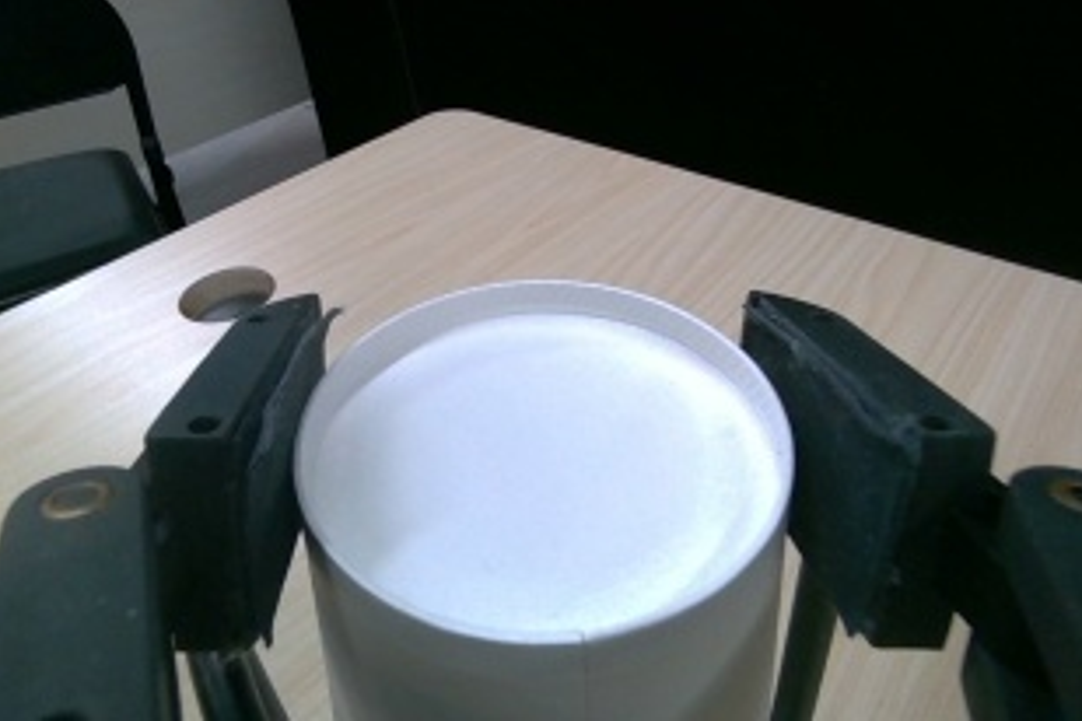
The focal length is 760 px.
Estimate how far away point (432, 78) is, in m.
1.454
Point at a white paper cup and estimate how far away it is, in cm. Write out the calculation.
Location: (544, 460)
Edge pixels: (302, 500), (786, 500)
Span in the image = 786 - 302 = 484 px
Actual span: about 4.9 cm
Depth = focal length * actual span / span in the image = 760 * 4.9 / 484 = 7.7 cm
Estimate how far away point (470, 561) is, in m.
0.075
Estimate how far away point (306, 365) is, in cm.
9.3
